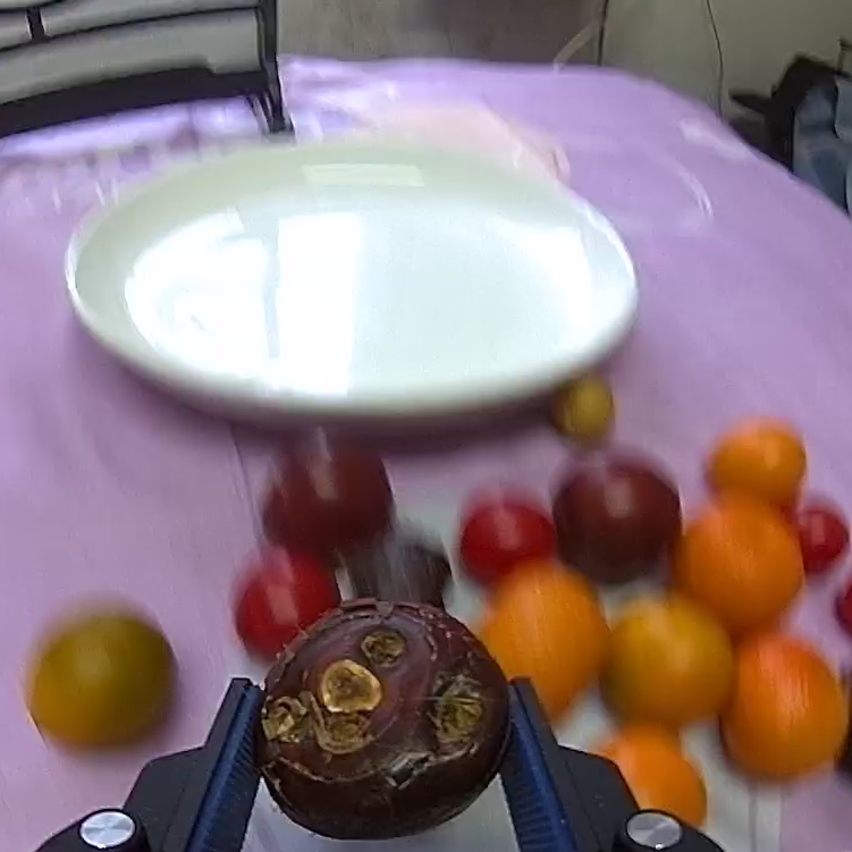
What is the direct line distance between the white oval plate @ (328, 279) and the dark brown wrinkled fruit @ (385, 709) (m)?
That's roughly 0.255m.

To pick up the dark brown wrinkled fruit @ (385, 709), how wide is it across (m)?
It measures about 0.040m.

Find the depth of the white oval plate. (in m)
0.314m, roughly.

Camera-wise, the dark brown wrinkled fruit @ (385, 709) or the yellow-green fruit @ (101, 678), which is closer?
the dark brown wrinkled fruit

